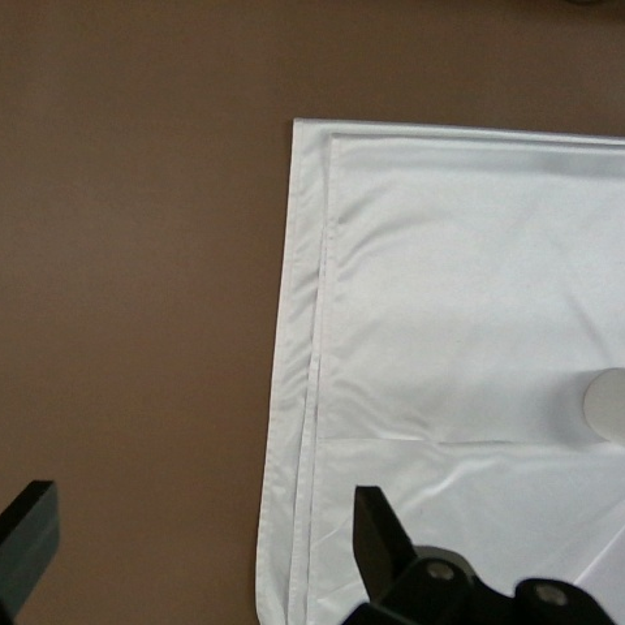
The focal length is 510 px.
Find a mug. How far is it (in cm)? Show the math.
Pixel: (612, 400)
Edge pixels: (616, 369), (616, 443)
Size in pixels = 443 - 369 = 74 px
Real size ≈ 8.5 cm
Distance = focal length × real size / size in pixels = 510 × 8.5 / 74 = 58.6 cm
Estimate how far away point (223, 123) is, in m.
0.583
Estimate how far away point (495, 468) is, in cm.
60.4
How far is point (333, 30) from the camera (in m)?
0.572
